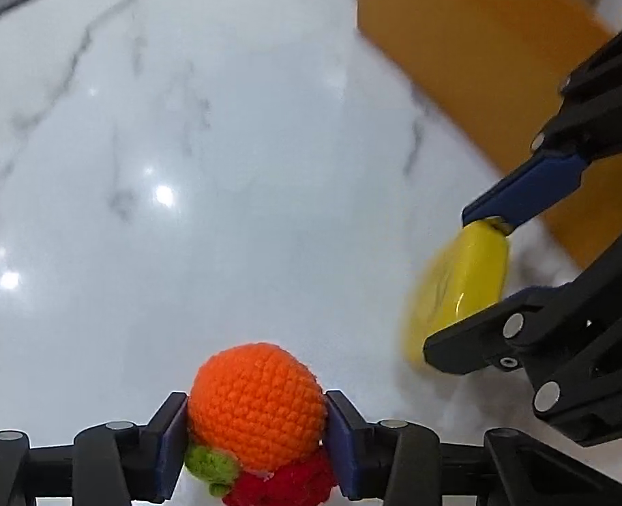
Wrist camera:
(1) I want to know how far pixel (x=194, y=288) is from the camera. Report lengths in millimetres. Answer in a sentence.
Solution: I'd say 219 mm.
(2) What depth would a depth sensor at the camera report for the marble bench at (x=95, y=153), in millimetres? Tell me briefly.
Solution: Around 259 mm.
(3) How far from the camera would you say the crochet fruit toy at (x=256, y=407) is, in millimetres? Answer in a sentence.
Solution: The camera is 114 mm from the crochet fruit toy at (x=256, y=407).
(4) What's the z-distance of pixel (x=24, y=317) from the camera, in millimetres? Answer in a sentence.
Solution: Pixel (x=24, y=317) sits about 208 mm away.
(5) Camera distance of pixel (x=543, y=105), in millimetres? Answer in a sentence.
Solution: It's about 208 mm away.
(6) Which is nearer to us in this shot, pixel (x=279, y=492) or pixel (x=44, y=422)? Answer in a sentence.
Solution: The closer one is pixel (x=279, y=492).
